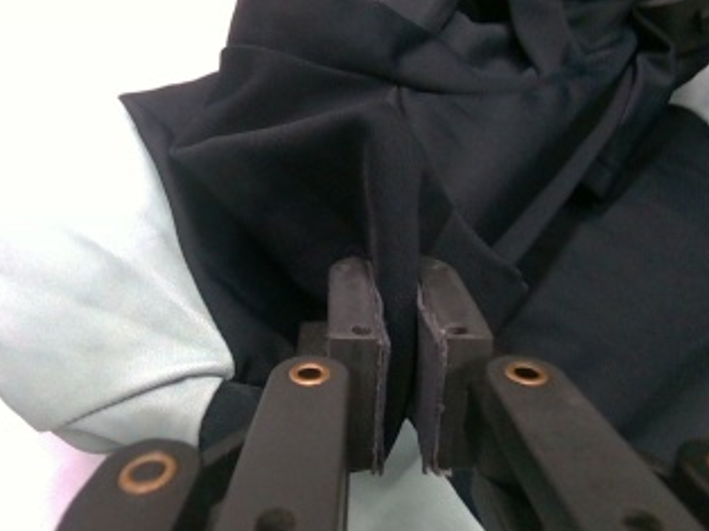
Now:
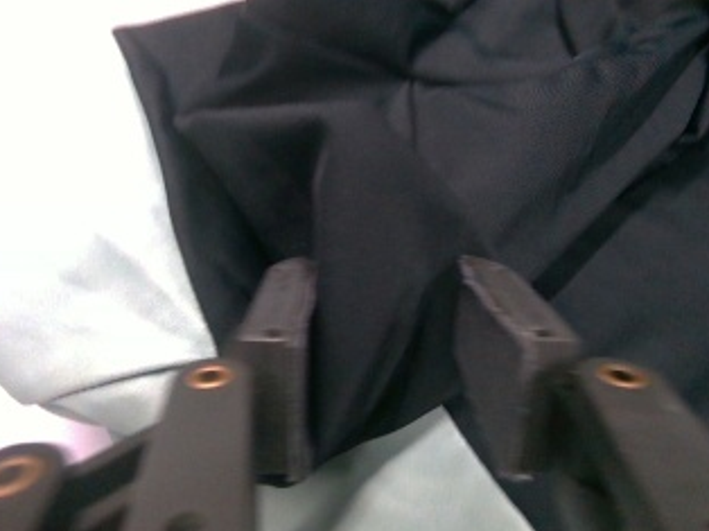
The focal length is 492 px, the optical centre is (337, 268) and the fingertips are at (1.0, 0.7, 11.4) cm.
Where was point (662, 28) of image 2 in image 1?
[606, 48]
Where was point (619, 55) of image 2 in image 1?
[582, 76]
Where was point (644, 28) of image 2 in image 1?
[594, 49]
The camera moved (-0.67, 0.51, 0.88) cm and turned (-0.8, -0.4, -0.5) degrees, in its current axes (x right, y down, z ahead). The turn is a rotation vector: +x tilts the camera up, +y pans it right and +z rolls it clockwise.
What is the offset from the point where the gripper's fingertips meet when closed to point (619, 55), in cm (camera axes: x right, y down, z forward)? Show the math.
Match in image 1: (582, 76)
Lens distortion: small
Corrected for the turn = (582, 76) rotated by (0.8, 0.4, 0.5) degrees = (589, 70)
Disparity in x = 589 - 619 = -30 px
Pixels from centre = 589 - 337 = 252 px
Depth = (focal length × move right - pixels from centre × move ahead) / disparity = (492 × (-0.67) - 252 × 0.88) / (-30) = (-329.64 - 221.76) / (-30) = -551.4 / (-30) = 18.4 cm
Right of the camera ≈ 10.7 cm
Down from the camera ≈ -8.1 cm
From the fingertips = (right, down, depth) - fingertips = (10.7, -8.1, 18.4) - (1.0, 0.7, 11.4) = (9.7, -8.8, 7.0) cm
If I closed now, would that point be between the fingertips? no
